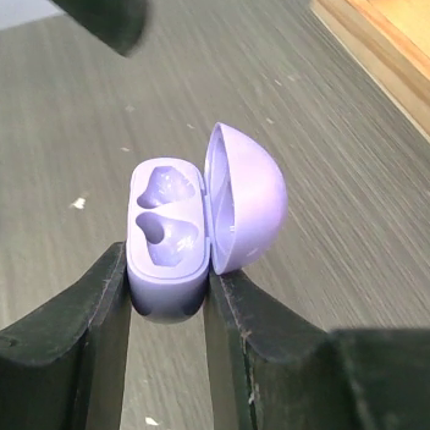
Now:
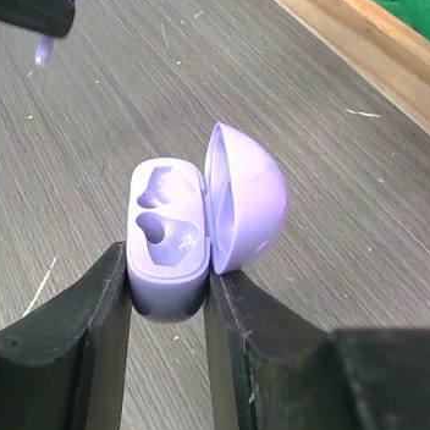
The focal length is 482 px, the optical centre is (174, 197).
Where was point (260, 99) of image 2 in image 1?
[343, 169]
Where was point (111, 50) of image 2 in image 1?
[208, 99]
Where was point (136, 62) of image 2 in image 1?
[229, 114]
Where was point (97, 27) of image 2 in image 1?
[197, 75]
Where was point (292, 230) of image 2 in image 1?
[359, 301]
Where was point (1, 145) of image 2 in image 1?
[96, 172]
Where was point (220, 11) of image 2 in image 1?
[315, 78]
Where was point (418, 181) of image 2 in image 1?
out of view
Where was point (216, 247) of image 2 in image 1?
moved
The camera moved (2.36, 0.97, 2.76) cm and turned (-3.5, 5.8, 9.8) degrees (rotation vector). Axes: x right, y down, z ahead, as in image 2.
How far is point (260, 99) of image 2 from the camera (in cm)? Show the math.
In image 1: (343, 169)
Lens distortion: small
With the camera's turn undone = (343, 169) rotated by (3.5, -5.8, -9.8) degrees = (282, 117)
Parallax in x = 282 − 260 = 22 px
Pixels from centre = 282 − 174 = 108 px
Depth = (focal length × move right − pixels from centre × move ahead) / parallax = (482 × 2.36 − 108 × 2.76) / 22 = (1137.52 − 298.08) / 22 = 839.44 / 22 = 38.2 cm
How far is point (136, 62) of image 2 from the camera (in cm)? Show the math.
In image 1: (229, 114)
Lens distortion: small
With the camera's turn undone = (229, 114) rotated by (3.5, -5.8, -9.8) degrees = (163, 80)
Parallax in x = 163 − 136 = 27 px
Pixels from centre = 163 − 174 = -11 px
Depth = (focal length × move right − pixels from centre × move ahead) / parallax = (482 × 2.36 − (-11) × 2.76) / 27 = (1137.52 − (-30.36)) / 27 = 1167.88 / 27 = 43.3 cm
